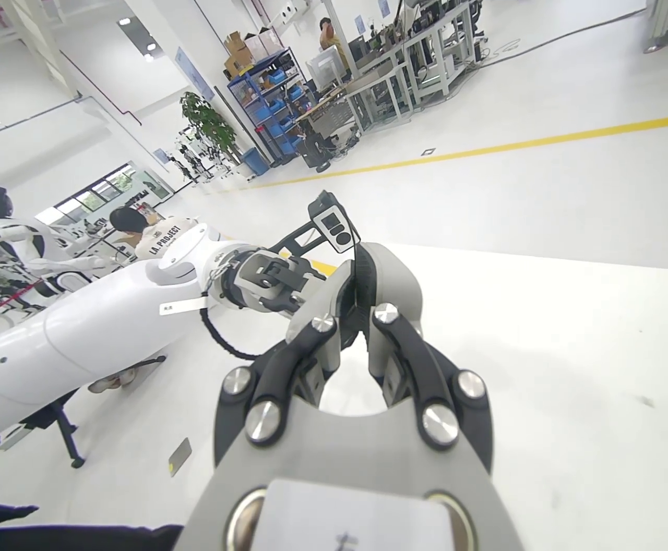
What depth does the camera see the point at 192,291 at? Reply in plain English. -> The camera is separated from the point at 192,291 by 25.5 cm.
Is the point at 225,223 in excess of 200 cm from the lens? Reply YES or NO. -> YES
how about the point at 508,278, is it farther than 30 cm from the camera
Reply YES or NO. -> YES
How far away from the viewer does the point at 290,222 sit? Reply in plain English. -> The scene depth at the point at 290,222 is 282.0 cm.
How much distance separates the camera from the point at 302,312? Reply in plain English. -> The point at 302,312 lies at roughly 9.2 cm from the camera.
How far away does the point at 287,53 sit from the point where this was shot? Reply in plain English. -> The scene depth at the point at 287,53 is 407.9 cm.
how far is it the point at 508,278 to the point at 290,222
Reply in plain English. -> distance from the point at 508,278 to the point at 290,222 is roughly 268.0 cm
